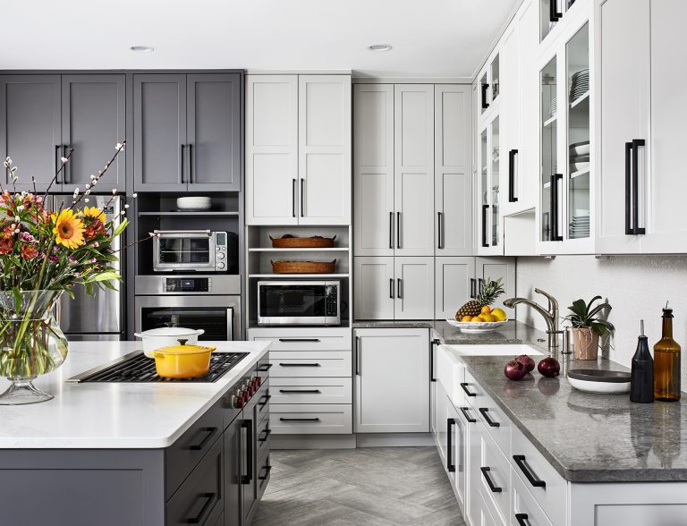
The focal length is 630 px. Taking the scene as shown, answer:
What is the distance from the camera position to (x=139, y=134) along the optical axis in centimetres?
427

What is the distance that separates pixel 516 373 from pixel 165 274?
276cm

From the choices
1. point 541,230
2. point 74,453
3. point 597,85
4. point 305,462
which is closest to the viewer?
point 74,453

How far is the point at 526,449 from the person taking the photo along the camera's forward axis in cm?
173

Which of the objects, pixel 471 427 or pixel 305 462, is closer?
pixel 471 427

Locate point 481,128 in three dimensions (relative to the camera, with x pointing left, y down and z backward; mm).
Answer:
(-906, -883, -4133)

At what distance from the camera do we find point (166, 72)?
4262 millimetres

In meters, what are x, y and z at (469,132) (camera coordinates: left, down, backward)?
(-0.91, -0.94, -4.55)

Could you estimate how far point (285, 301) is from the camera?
14.1 feet

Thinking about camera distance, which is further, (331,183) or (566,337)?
(331,183)

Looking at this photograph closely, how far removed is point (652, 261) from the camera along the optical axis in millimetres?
2340

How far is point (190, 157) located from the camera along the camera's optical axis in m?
4.27

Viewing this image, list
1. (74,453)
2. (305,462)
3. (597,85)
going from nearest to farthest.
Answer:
(74,453) < (597,85) < (305,462)

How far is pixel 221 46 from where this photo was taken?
3.82m

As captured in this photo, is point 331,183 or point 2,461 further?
point 331,183

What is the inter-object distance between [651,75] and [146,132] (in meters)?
3.40

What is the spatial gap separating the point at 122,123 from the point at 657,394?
3646 mm

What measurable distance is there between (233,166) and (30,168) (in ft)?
4.56

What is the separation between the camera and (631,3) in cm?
178

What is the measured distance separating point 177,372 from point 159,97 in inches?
104

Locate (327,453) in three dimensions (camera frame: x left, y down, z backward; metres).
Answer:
(0.11, 1.28, -4.25)

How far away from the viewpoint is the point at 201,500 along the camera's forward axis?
6.31 ft

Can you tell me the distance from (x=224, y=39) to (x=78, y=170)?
1431mm
